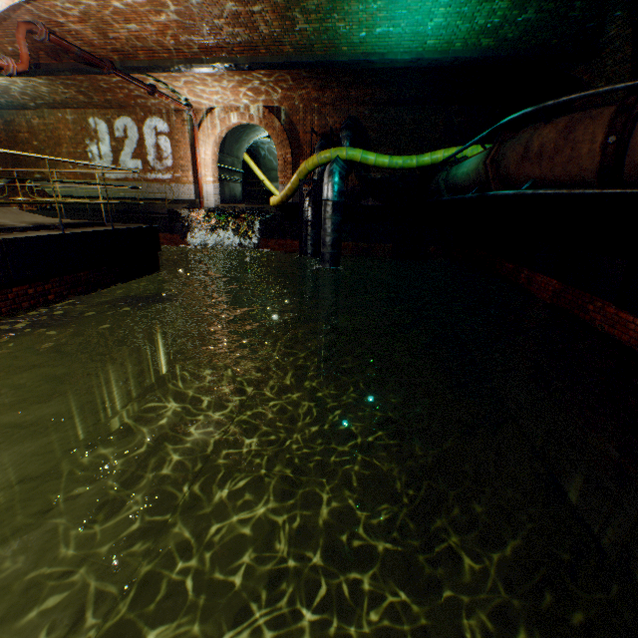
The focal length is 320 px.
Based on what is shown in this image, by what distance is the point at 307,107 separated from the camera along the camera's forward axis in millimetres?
13258

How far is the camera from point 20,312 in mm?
5402

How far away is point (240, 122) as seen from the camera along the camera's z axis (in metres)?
14.1

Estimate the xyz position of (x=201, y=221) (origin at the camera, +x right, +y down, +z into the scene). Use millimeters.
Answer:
(-4839, -4016, 13180)

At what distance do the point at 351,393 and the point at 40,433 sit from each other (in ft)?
26.2

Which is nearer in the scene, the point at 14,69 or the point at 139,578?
the point at 139,578

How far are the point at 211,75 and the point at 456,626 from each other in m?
15.5

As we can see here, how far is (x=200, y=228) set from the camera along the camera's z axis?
1329 cm

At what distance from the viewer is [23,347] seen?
554cm

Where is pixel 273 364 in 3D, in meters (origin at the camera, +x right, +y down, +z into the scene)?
(-1.74, 1.74, 12.23)

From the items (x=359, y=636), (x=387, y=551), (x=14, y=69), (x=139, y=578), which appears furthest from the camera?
(x=14, y=69)

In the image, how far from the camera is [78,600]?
4801 millimetres

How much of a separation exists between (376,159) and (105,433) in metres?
10.9

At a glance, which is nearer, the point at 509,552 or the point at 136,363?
the point at 509,552

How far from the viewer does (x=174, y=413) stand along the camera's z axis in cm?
865

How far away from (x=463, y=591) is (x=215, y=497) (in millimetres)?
4821

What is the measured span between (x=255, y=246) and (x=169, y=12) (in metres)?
7.21

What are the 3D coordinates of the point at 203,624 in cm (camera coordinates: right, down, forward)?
(-174, 462, 483)

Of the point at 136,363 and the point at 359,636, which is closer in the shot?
the point at 359,636

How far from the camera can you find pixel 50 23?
799cm

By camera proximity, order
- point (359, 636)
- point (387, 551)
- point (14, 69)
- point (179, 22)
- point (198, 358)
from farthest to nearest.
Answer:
point (198, 358) → point (179, 22) → point (14, 69) → point (387, 551) → point (359, 636)

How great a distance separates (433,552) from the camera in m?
5.77

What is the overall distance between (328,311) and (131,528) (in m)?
7.25
